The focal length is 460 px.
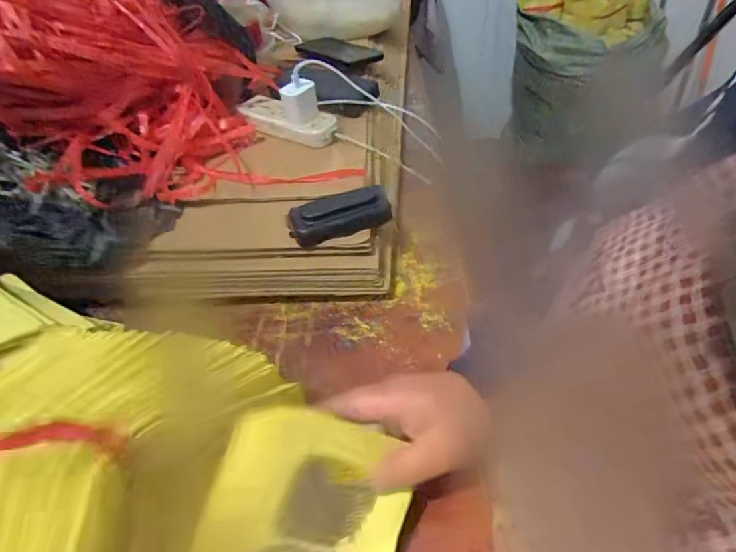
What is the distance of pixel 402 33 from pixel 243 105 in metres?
0.54

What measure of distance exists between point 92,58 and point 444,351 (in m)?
0.48

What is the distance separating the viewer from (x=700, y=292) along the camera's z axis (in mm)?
130

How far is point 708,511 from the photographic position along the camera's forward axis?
14.9 centimetres

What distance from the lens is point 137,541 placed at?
0.904ft

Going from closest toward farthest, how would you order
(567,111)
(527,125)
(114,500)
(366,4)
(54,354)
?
(114,500) < (54,354) < (366,4) < (567,111) < (527,125)

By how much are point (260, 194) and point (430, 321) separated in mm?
240

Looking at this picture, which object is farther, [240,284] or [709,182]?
[240,284]

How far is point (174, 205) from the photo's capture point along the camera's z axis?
1.729 feet

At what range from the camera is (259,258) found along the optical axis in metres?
0.48

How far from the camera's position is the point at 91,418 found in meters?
0.32

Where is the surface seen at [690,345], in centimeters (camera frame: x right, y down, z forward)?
(9.3, 2.0, 12.7)

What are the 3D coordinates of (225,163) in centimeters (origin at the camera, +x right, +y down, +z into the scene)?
(-17.7, -14.3, 57.7)

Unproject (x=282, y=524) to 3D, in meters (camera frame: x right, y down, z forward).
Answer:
(-0.051, 0.149, 0.296)

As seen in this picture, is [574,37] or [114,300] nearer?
[114,300]

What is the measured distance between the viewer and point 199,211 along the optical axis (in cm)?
52.3

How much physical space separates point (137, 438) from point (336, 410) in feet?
0.40

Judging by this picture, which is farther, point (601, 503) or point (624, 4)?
point (624, 4)

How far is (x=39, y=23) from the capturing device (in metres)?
0.47

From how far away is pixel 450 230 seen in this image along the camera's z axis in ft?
1.85

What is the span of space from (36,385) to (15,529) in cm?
9.4

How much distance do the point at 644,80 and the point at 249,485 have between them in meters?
1.45

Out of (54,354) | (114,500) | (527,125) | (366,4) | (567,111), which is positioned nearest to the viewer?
(114,500)
